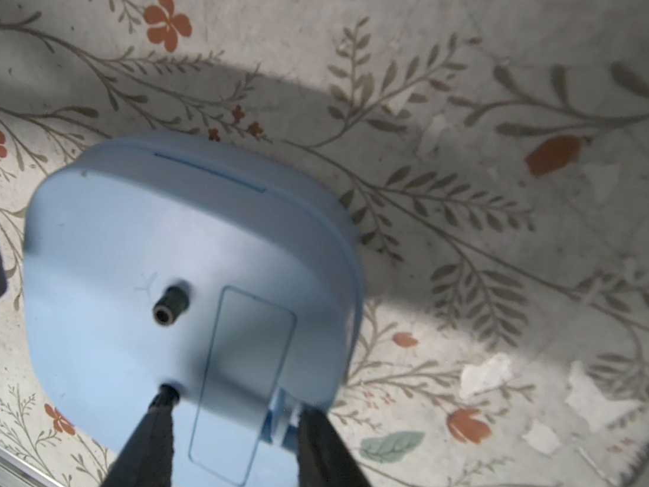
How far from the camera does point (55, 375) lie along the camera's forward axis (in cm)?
11.1

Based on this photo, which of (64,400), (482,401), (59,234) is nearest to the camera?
(59,234)

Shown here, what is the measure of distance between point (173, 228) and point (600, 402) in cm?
12.5

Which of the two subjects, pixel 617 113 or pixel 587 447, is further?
pixel 587 447

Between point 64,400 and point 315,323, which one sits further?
point 64,400

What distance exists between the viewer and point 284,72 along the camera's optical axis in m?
0.11

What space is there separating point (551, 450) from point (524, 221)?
0.231ft

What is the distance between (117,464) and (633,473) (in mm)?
143

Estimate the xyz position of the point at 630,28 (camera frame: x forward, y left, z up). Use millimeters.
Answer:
(95, -62, 42)

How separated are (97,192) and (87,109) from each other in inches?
2.00

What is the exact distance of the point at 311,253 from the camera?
3.72 inches

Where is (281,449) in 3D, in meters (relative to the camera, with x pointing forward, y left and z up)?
(0.109, 0.012, -0.050)

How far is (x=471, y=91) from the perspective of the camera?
0.339 ft

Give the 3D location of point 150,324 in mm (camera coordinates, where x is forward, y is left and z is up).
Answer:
(98, 45, -20)

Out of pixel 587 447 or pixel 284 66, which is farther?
pixel 587 447

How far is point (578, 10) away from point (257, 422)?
0.12 m

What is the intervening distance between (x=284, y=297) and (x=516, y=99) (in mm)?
70

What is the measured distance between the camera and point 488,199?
11.4 centimetres

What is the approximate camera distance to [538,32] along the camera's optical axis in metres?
0.10

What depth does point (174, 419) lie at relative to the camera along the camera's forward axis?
0.11m

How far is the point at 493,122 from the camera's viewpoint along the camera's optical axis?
0.347 feet

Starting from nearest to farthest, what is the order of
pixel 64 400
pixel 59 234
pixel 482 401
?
pixel 59 234 → pixel 64 400 → pixel 482 401

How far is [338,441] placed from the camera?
8.7cm
